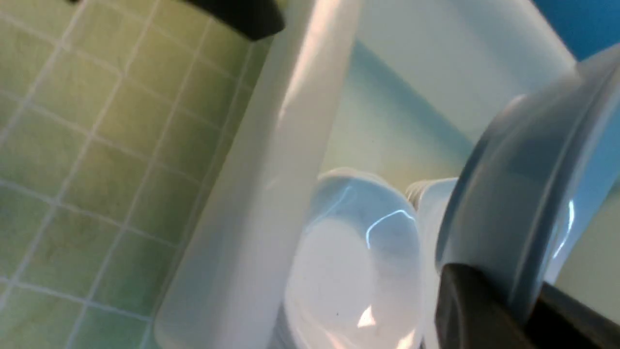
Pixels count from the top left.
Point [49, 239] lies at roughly 0.256m from the camera.
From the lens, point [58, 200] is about 0.265m away.
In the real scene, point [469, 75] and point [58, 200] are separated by 0.382m, point to point.
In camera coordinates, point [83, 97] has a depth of 0.289m.
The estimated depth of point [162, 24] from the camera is 0.337m.
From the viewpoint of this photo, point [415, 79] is 0.477m away.
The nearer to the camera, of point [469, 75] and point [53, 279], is point [53, 279].
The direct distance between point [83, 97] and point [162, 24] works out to 0.088m.
